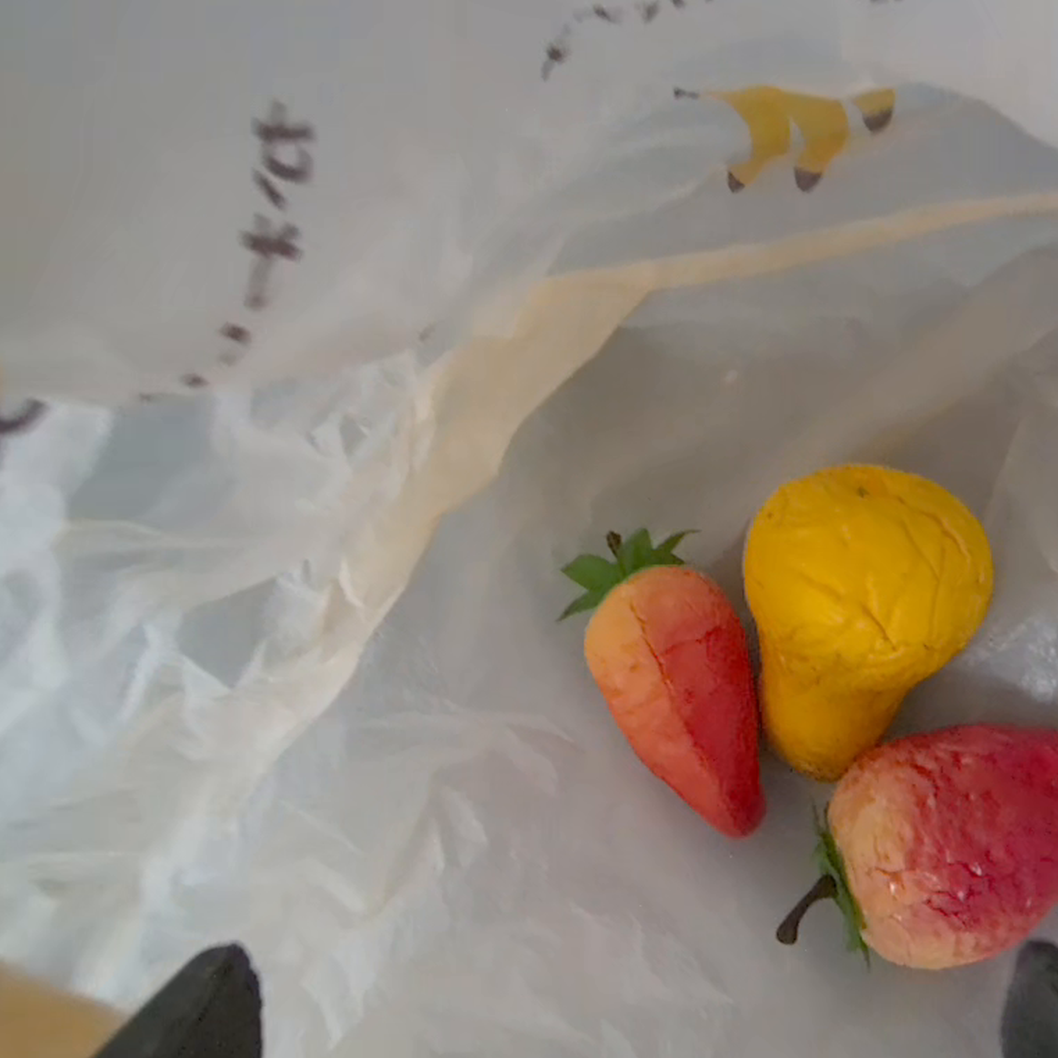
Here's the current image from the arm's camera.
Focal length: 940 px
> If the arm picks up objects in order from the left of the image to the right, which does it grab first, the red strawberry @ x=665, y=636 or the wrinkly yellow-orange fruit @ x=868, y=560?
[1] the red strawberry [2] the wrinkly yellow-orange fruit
[1] the red strawberry
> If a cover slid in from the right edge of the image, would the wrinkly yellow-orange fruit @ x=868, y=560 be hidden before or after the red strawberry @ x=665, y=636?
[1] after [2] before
[2] before
